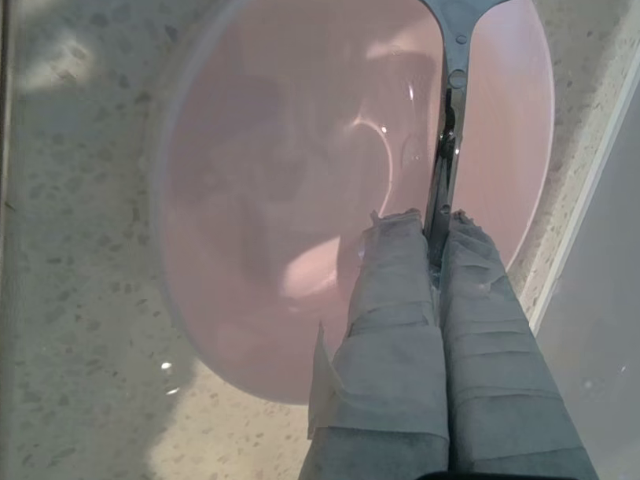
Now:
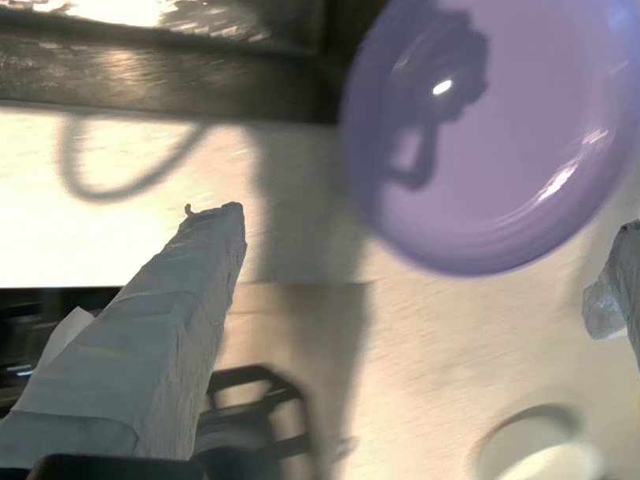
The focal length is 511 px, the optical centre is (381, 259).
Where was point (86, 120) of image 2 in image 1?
out of view
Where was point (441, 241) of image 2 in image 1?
out of view
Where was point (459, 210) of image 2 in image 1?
out of view
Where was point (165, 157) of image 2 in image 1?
out of view
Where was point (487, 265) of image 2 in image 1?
out of view
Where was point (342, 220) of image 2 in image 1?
out of view
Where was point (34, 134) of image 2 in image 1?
out of view
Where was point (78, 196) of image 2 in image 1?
out of view
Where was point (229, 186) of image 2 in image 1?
out of view
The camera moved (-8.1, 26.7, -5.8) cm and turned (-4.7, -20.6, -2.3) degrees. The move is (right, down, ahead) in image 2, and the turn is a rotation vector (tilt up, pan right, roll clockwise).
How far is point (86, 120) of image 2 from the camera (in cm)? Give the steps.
Same point in image 1: out of view, so can't triangulate
Estimated depth ≈ 25.9 cm
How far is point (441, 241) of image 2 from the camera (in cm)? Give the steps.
Same point in image 1: out of view, so can't triangulate
Estimated depth ≈ 33.3 cm
